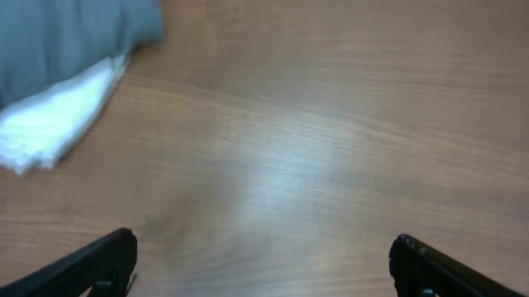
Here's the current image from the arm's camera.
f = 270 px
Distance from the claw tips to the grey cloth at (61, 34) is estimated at 28.0 centimetres.
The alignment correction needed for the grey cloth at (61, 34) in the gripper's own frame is 18.9 centimetres to the left and 6.0 centimetres up.
